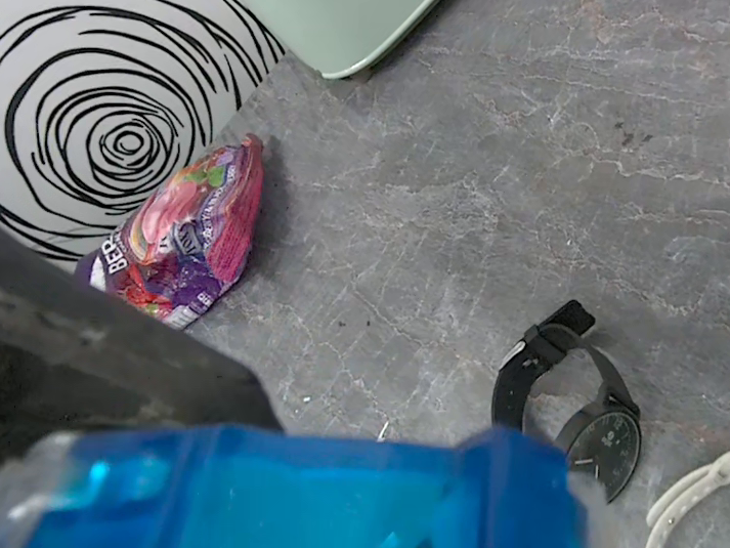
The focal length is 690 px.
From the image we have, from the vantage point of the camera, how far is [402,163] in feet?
1.427

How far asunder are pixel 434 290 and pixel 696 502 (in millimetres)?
175

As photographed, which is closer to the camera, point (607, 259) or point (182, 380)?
point (182, 380)

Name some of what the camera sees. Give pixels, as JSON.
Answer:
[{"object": "black watch", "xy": [570, 402]}]

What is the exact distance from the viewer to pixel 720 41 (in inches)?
12.35

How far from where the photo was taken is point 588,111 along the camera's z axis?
353mm

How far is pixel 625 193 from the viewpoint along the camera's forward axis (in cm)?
31.5

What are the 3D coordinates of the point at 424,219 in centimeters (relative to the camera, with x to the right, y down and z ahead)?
(3.6, -2.9, 40.0)

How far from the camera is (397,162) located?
0.438 meters

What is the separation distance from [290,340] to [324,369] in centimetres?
3.7

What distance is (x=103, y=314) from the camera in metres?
0.107

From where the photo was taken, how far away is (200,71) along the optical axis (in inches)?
25.47

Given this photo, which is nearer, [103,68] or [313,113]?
[313,113]

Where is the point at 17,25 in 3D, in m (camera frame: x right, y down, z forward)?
(-0.237, -0.171, 0.583)

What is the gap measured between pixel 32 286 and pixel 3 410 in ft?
0.112

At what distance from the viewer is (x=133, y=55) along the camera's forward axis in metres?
0.621

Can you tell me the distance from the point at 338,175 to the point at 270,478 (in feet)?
1.332

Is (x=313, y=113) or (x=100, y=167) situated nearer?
(x=313, y=113)
